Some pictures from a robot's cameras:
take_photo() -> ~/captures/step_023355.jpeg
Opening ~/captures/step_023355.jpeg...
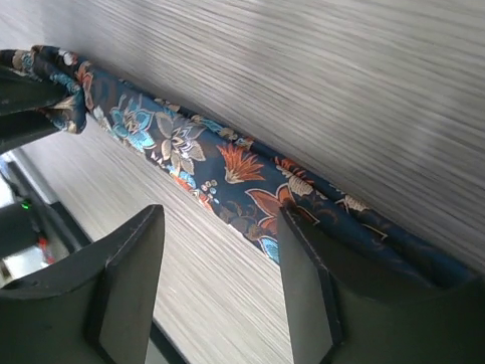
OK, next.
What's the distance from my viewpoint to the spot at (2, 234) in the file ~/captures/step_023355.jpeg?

Approximately 44.1 cm.

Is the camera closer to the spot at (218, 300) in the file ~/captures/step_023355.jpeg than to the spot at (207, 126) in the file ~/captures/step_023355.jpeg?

No.

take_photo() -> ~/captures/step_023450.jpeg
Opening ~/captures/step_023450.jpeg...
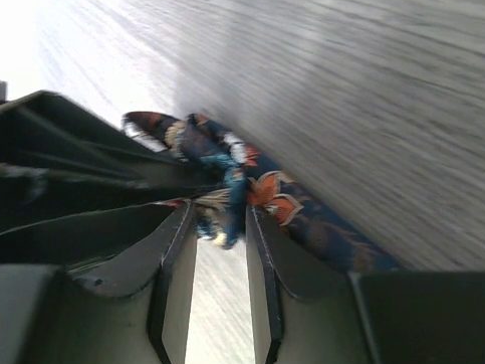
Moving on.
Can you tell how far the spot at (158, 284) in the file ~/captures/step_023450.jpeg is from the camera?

Approximately 7.8 cm.

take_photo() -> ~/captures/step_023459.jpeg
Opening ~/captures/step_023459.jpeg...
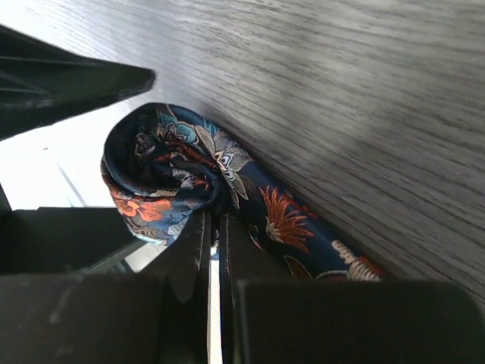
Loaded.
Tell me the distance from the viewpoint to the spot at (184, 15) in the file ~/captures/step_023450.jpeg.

Approximately 18.0 cm.

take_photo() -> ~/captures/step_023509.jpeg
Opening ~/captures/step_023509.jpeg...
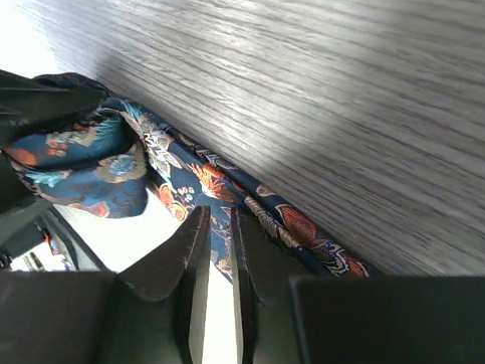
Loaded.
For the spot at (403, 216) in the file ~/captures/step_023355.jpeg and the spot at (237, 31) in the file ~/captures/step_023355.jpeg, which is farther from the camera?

The spot at (237, 31) in the file ~/captures/step_023355.jpeg.

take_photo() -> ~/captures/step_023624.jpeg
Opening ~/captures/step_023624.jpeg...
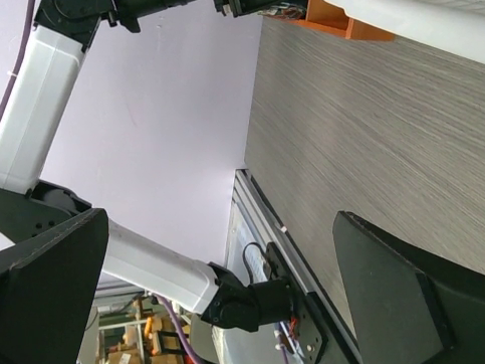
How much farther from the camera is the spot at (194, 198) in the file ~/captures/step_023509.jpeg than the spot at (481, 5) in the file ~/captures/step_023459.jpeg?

9.9 cm.

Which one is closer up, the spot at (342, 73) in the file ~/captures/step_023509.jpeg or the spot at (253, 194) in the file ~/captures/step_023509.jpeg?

The spot at (342, 73) in the file ~/captures/step_023509.jpeg.

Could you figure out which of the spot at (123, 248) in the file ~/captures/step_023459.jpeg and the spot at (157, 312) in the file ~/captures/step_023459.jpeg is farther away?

The spot at (123, 248) in the file ~/captures/step_023459.jpeg.

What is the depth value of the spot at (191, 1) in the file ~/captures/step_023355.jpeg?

Approximately 15.7 cm.

